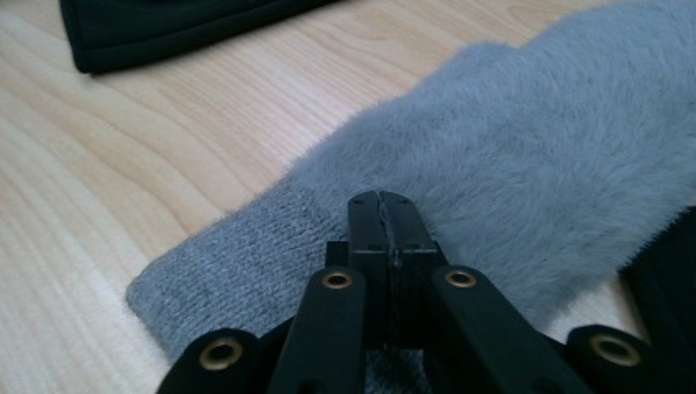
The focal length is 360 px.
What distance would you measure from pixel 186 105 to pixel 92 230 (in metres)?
0.07

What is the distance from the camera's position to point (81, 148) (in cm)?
15.3

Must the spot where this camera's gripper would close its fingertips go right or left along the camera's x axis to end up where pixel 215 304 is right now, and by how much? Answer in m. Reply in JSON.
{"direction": "left", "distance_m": 0.044}

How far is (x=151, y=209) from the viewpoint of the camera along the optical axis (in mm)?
138

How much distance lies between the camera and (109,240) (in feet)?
0.43

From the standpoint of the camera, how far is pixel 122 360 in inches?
4.46

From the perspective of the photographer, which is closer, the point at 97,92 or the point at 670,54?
the point at 670,54

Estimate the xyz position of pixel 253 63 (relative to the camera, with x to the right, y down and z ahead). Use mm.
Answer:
(-46, -65, 173)

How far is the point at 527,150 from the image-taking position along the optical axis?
13.7 centimetres

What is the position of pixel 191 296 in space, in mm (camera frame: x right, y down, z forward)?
(-42, 27, 96)

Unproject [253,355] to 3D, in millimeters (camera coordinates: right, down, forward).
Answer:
(-15, 25, 56)

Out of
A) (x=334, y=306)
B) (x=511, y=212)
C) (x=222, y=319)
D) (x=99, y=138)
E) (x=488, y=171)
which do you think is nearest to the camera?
(x=334, y=306)

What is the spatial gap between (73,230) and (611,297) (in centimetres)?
18.2

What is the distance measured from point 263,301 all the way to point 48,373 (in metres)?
0.08

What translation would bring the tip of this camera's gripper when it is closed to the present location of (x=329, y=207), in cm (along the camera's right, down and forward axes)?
(-1.5, -0.3, 0.2)

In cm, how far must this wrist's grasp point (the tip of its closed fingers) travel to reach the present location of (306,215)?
2.2

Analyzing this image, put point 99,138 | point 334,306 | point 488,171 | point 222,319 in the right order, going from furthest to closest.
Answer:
point 99,138, point 488,171, point 222,319, point 334,306

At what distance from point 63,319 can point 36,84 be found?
0.405ft

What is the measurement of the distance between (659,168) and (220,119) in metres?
0.17

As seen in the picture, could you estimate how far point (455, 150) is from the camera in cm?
13.7

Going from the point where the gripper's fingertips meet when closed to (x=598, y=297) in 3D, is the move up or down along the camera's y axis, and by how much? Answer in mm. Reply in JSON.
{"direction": "down", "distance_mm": 22}

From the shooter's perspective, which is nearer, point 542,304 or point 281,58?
point 542,304

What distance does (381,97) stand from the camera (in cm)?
15.9

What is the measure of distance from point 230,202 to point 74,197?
0.07m

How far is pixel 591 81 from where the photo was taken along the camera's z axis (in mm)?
141

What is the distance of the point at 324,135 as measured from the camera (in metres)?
0.15

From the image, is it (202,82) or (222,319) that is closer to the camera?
(222,319)
